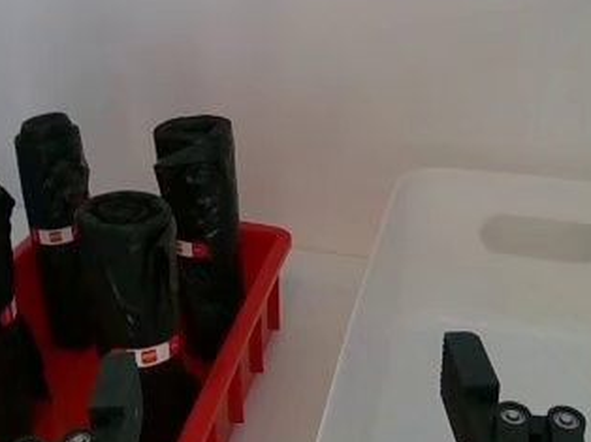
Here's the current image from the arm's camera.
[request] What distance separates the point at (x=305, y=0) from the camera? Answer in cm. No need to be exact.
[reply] 53 cm
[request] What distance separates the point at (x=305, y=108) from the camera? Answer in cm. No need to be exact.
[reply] 57 cm
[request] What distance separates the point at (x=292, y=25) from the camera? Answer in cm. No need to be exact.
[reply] 54 cm
